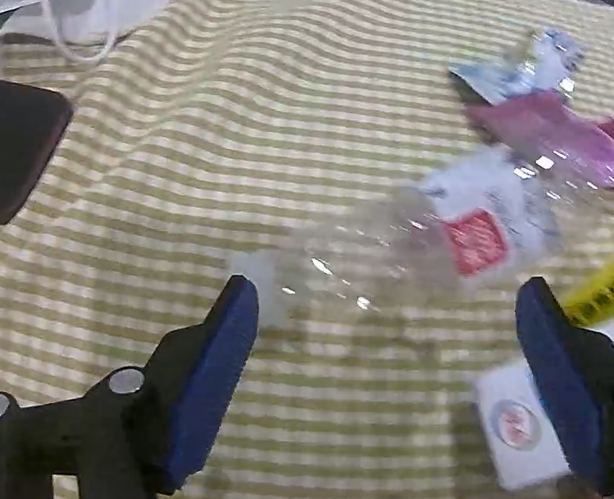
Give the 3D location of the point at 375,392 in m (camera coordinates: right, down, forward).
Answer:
(0.028, 0.064, 0.209)

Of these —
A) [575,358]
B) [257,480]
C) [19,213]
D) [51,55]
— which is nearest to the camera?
[575,358]

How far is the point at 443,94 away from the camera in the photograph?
280 mm

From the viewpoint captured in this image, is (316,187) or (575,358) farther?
(316,187)

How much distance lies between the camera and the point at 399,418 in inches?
8.07

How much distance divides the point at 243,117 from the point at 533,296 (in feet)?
0.650

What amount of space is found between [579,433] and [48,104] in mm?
280

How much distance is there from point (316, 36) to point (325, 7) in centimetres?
3.1

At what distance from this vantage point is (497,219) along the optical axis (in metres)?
0.189

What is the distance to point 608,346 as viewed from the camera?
0.079 m

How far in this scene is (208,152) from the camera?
249mm

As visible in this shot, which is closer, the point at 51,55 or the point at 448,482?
the point at 448,482

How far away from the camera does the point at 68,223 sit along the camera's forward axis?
21.9 cm

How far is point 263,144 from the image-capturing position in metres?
0.255

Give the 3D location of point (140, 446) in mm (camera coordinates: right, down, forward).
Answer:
(-28, 33, 73)

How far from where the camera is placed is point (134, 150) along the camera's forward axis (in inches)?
9.34

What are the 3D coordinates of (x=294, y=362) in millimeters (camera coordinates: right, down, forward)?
(-6, 50, 213)

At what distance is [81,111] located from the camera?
9.28 inches

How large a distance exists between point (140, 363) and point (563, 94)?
27.8cm

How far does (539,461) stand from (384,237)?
13.1cm

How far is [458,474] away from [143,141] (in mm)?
220

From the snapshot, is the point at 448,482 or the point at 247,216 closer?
the point at 448,482

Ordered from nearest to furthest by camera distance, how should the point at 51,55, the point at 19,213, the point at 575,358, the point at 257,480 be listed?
1. the point at 575,358
2. the point at 257,480
3. the point at 19,213
4. the point at 51,55
